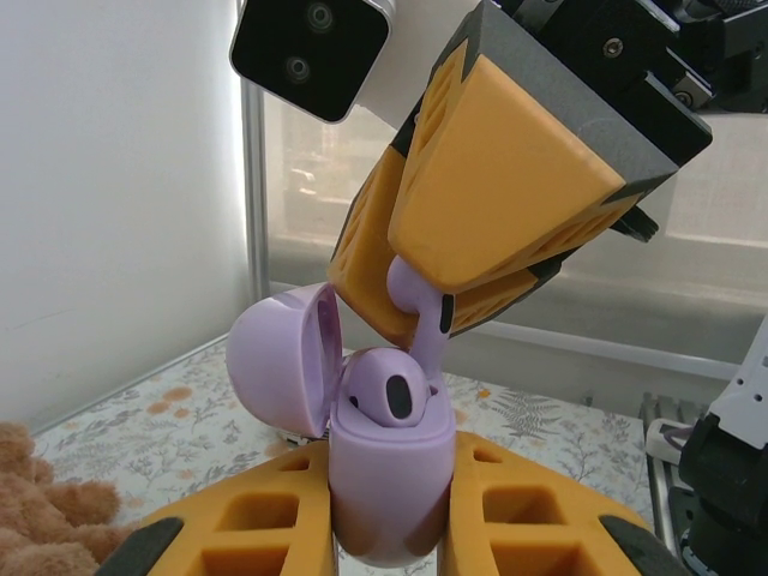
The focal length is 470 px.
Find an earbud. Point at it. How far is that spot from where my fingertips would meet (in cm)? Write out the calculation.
Where the fingertips would meet: at (388, 464), depth ~ 9.3 cm
Earbud: at (388, 389), depth ~ 7.1 cm
Forward = object depth - fingertip depth = 7.1 - 9.3 = -2.2 cm
Right of the fingertips ~ -0.1 cm
Down from the fingertips ~ -2.0 cm
Total distance = sqrt(forward**2 + right**2 + down**2) = sqrt((-2.2)**2 + (-0.1)**2 + (-2.0)**2) = 3.0 cm
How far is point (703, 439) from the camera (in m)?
0.402
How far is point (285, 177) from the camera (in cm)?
93.9
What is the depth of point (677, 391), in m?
0.748
